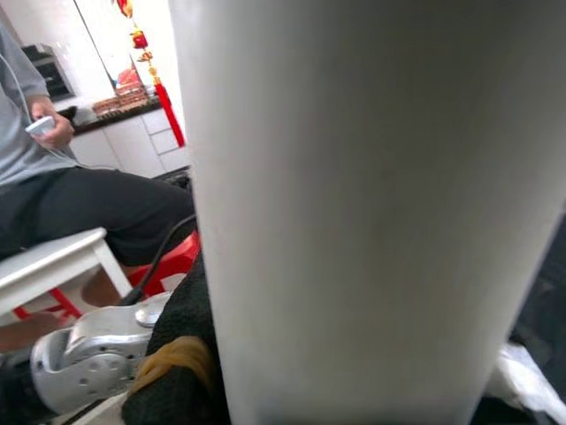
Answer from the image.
How far away does the surface at (239, 64) sit from the point where this was shot? About 5.0 centimetres.
How far away does the pale tube seen at (371, 204) sit from the point where this was shot? About 5.2 centimetres.
How far away does the surface at (268, 367) sit from the point where this was shot? About 6.5 centimetres.
How far away does the surface at (348, 225) sit from the point where this was shot? About 5.3 centimetres.
